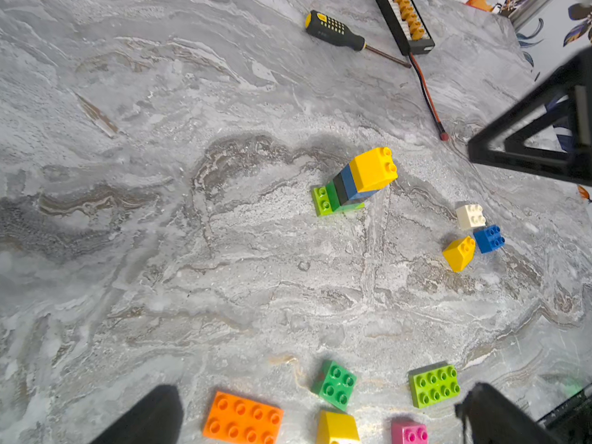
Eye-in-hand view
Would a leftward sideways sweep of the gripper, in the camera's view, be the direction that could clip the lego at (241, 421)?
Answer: Yes.
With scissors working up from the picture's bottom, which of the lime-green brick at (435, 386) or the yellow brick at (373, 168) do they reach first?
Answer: The lime-green brick.
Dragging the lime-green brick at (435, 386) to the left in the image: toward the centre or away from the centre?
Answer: Toward the centre.
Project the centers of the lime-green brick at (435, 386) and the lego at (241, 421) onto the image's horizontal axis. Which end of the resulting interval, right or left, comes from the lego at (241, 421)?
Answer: Left.
